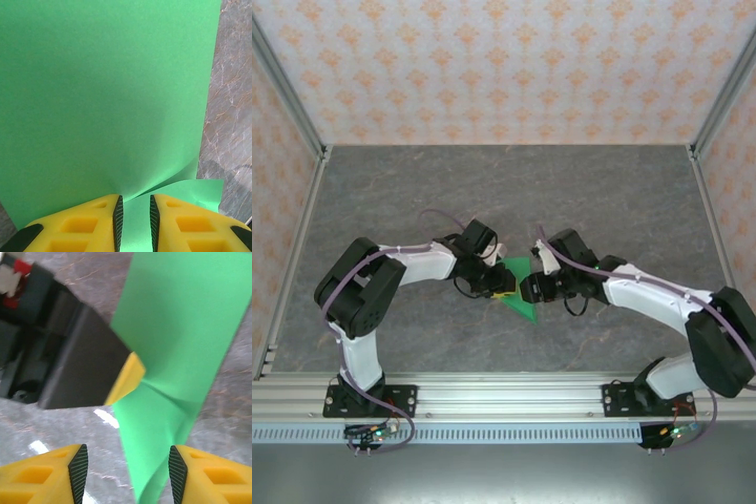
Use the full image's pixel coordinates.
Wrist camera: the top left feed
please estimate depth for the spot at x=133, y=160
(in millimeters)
90 mm
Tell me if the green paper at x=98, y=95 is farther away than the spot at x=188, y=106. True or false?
false
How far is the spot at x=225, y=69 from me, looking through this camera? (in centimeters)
10.9 cm
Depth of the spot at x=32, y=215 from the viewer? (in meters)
0.069 m
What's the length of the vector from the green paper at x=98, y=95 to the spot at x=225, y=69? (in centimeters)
7.8 cm
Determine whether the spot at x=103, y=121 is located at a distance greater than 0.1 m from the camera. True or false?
false
